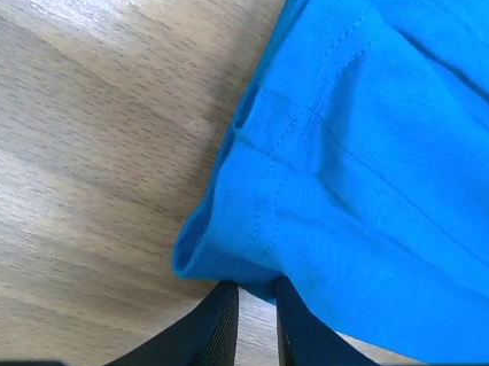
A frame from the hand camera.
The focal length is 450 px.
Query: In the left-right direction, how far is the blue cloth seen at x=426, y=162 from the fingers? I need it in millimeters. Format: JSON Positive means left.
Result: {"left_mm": -57}
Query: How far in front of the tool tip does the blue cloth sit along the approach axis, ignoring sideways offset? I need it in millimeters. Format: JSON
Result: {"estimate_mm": 30}
